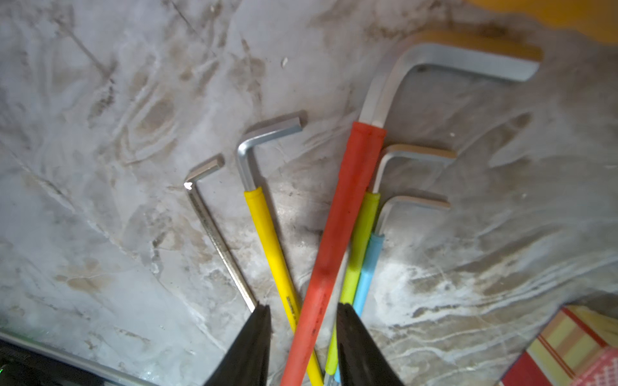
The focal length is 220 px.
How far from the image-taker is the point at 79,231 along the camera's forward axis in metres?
0.152

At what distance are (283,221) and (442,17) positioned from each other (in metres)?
0.104

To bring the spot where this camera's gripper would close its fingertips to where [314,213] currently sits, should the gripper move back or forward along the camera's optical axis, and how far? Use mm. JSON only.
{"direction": "forward", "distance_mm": 18}

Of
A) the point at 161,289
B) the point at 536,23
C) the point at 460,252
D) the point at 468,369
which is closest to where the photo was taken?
the point at 536,23

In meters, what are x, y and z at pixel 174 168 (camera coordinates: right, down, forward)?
(-0.072, -0.012, 0.120)

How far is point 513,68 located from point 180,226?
0.171 metres

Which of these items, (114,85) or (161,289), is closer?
(114,85)

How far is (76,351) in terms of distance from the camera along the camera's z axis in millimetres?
211

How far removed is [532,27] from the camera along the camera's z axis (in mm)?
74

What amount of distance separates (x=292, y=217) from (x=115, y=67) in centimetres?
11.2

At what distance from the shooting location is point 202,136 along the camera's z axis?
0.363 feet

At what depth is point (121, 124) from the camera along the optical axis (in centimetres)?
11.7

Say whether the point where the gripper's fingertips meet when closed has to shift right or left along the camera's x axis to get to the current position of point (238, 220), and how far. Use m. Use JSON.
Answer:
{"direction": "left", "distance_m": 0.038}

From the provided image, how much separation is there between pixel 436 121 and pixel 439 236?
0.051 m

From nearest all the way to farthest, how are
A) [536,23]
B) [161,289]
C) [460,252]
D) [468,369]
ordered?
1. [536,23]
2. [460,252]
3. [468,369]
4. [161,289]

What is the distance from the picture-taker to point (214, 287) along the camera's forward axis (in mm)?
145

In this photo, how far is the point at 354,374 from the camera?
72 millimetres

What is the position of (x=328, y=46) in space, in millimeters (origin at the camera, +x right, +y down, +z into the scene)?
(10, -55, 88)

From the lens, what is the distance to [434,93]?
0.086 m

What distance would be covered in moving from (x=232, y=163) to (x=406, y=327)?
132 mm

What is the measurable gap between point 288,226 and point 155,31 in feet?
0.347

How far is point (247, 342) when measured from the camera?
0.071m

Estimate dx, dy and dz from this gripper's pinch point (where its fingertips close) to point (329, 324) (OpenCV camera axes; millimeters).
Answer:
(15, 28, 42)

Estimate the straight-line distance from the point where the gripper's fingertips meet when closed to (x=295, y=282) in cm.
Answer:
3.6

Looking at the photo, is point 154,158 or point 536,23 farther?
point 154,158

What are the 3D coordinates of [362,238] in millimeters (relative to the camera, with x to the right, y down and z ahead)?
(28, 21, 106)
